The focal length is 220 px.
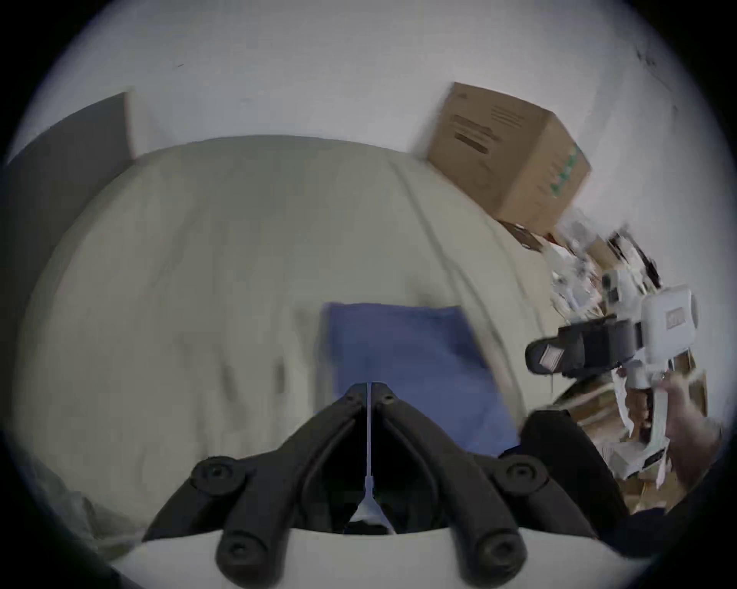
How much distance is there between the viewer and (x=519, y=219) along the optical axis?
75.7cm

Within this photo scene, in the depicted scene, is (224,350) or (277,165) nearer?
(224,350)

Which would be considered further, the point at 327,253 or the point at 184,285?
the point at 327,253

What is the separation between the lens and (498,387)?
0.261m

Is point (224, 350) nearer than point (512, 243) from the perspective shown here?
Yes

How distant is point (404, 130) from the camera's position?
898 mm

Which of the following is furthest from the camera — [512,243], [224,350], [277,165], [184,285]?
[512,243]

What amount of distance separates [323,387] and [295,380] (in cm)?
2.9

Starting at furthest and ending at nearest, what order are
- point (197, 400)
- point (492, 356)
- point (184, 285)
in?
1. point (492, 356)
2. point (184, 285)
3. point (197, 400)

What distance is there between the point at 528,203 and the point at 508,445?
0.890 metres

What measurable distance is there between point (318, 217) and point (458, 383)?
0.364m

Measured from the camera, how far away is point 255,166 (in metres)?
0.493

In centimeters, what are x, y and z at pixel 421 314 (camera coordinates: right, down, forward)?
(7.6, 2.7, 30.6)

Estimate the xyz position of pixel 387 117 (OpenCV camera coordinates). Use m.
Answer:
(0.092, -0.866, 0.825)

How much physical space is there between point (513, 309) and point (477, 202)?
597mm

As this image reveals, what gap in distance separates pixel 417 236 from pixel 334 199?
19.8cm

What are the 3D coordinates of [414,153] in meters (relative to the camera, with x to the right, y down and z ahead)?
(0.252, -0.780, 1.022)

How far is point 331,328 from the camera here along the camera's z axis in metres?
0.254

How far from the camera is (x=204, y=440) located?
0.441 ft

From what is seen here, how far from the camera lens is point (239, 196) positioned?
382 mm

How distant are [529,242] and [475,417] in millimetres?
794

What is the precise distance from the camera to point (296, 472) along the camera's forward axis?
0.046 m

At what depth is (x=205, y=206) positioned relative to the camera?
0.338 m
